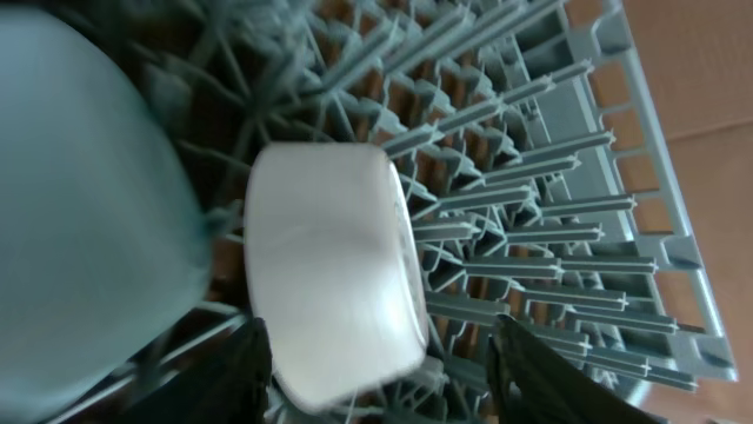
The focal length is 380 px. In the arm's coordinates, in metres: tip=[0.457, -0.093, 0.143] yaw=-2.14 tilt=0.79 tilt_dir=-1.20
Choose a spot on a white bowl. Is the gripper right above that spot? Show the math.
White bowl: pixel (335, 271)
Spot straight below the gripper: (311, 331)
Error right in the picture ≈ 0.005 m
Error up in the picture ≈ 0.020 m
Picture right, in the arm's axes = (cos(yaw), sin(yaw)) = (cos(-2.14), sin(-2.14)) = (-0.539, -0.842)
Picture up, in the arm's axes = (-sin(yaw), cos(yaw)) = (0.842, -0.539)
Move = error right × picture right + error up × picture up = 0.005 × (-0.539, -0.842) + 0.020 × (0.842, -0.539) = (0.014, -0.015) m
Target = tip + move = (0.457, -0.093) + (0.014, -0.015) = (0.471, -0.108) m
Length of the move = √(0.014² + (-0.015)²) = 0.021 m
Lined up (within 0.02 m)? 0.021 ≥ 0.02, so no
